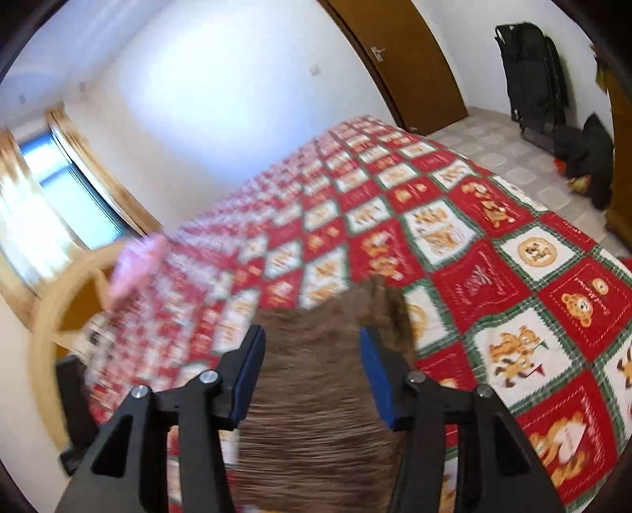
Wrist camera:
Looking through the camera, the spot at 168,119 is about 1706 millimeters away.
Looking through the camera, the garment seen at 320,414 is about 200 millimeters away.
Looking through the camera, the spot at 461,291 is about 217 millimeters away.
